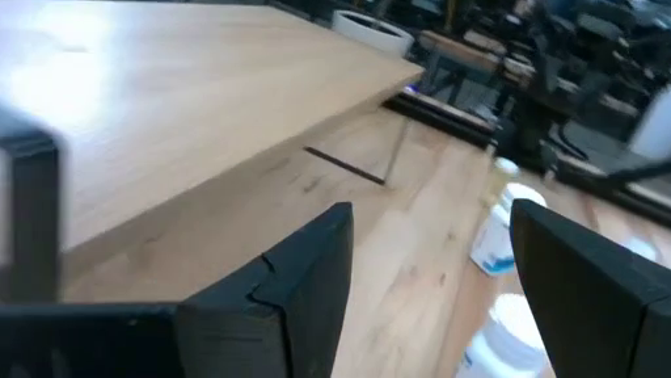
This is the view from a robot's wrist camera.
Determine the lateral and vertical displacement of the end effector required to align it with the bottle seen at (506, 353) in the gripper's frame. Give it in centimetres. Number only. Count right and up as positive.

[5.1, -12.6]

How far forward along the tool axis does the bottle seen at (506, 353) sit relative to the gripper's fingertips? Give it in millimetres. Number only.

78

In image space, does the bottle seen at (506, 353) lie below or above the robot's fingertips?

below

